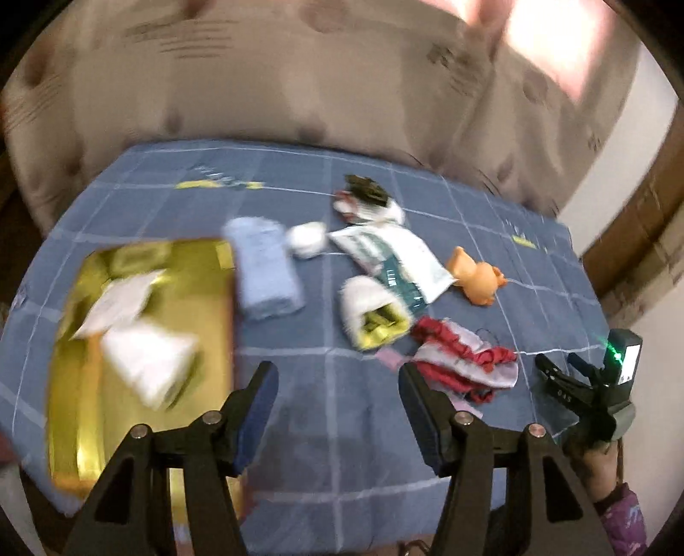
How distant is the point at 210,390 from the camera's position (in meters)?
0.191

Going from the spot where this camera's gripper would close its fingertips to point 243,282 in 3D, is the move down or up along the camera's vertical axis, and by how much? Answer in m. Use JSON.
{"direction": "up", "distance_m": 0.046}

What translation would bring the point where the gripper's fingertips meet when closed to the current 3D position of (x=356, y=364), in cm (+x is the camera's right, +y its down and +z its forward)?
(1.8, 2.7, 10.1)

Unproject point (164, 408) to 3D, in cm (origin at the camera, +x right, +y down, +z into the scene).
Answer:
(-14.5, 9.5, 17.0)

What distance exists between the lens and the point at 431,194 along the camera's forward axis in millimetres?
449

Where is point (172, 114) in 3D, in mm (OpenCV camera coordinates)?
(-329, -362, 354)

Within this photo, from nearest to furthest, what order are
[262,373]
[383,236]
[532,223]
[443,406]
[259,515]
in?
[443,406], [262,373], [259,515], [383,236], [532,223]

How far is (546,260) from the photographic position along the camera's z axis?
0.440 m

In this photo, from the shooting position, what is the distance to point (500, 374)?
0.691ft

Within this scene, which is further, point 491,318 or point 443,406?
point 491,318

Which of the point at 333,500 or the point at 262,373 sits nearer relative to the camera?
the point at 262,373

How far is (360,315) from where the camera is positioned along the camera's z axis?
227mm

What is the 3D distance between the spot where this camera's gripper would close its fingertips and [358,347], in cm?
11.0

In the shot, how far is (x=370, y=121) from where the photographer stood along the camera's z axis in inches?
16.29

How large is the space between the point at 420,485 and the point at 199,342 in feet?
0.766

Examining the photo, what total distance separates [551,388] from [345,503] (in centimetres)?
30.5

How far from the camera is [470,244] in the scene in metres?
0.387

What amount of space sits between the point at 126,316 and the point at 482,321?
0.385m

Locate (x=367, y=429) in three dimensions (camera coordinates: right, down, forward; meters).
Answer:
(0.025, 0.112, 0.199)

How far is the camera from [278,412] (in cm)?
19.4

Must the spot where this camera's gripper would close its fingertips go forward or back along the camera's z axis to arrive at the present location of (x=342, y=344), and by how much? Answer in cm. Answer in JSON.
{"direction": "forward", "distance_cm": 11.0}

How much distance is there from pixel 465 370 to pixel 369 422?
0.320 ft

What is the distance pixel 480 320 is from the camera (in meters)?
0.299

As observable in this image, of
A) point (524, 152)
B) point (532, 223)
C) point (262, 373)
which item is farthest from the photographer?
point (532, 223)

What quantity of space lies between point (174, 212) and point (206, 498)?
14.11 inches

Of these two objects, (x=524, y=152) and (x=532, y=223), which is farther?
(x=532, y=223)

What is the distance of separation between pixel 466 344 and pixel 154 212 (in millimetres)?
424
